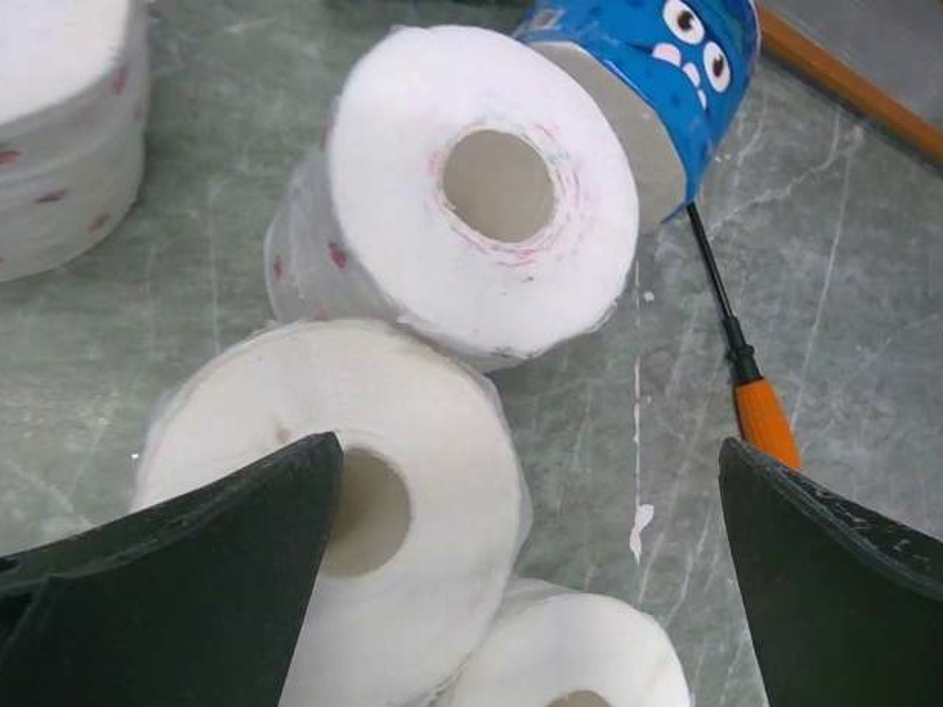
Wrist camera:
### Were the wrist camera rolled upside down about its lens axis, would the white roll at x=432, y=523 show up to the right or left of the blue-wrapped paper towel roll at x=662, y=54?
Right

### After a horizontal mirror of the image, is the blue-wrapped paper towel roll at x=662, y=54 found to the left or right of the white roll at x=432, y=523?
Left

